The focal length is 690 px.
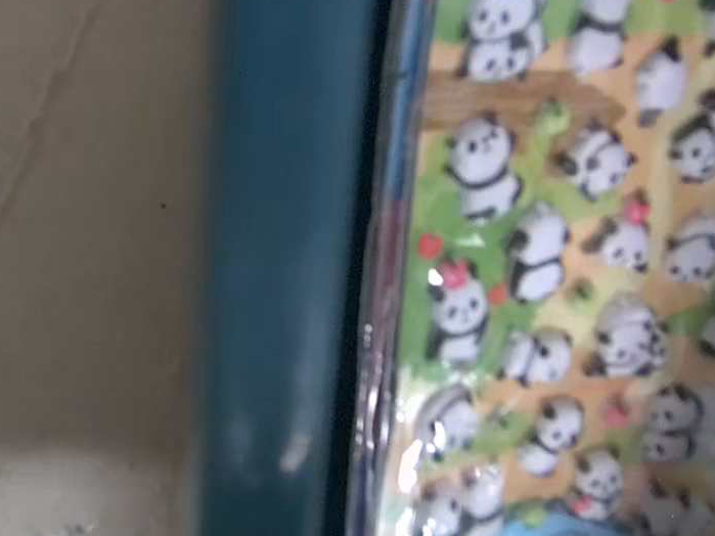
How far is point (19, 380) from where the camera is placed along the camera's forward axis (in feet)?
0.349

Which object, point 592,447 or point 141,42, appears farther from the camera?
point 592,447

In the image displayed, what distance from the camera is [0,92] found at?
9.2cm

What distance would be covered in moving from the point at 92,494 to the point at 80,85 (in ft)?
0.221

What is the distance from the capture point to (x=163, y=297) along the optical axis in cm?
11.2

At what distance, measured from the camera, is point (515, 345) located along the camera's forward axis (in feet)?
0.369

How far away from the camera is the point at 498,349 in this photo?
0.112 meters

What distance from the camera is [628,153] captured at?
0.107 meters

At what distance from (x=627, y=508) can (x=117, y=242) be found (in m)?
0.093

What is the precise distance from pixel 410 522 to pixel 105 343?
0.056 m

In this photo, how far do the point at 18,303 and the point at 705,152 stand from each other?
0.106m

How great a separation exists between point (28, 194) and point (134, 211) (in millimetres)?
17

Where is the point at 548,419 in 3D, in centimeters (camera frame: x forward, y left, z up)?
(11.8, -2.8, -2.2)

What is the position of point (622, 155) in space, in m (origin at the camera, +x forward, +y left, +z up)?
(0.107, -0.036, 0.016)

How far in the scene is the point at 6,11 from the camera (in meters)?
0.089

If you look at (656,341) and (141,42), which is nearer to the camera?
(141,42)

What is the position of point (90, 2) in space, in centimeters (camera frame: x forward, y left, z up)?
(9.3, 4.0, 3.7)

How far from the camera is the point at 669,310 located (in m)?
0.120

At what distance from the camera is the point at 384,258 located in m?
0.100
